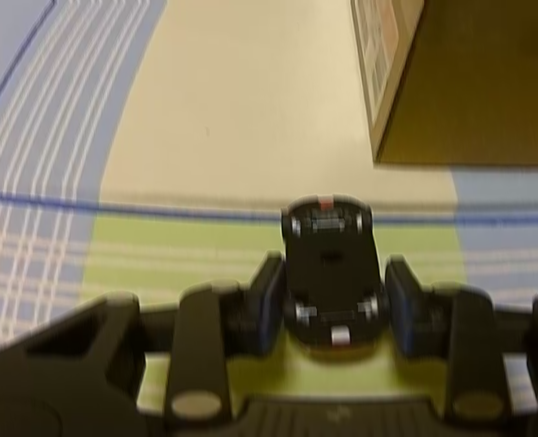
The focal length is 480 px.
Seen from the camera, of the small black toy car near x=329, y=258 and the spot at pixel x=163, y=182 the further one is the spot at pixel x=163, y=182.
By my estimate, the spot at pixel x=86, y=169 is 192 mm from the camera.
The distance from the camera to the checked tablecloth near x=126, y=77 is 218 mm.
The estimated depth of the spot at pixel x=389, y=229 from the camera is 183 mm.
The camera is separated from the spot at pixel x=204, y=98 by 213 mm.
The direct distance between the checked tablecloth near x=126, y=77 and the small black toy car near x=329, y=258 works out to 134 mm.
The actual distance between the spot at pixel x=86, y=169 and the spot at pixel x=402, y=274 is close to 134 mm.
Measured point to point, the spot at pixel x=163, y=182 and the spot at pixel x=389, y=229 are 91 mm apart.
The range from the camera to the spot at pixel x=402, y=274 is 130 mm.
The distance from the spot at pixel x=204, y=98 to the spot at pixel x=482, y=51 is 124 mm.
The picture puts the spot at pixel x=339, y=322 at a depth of 141 mm.
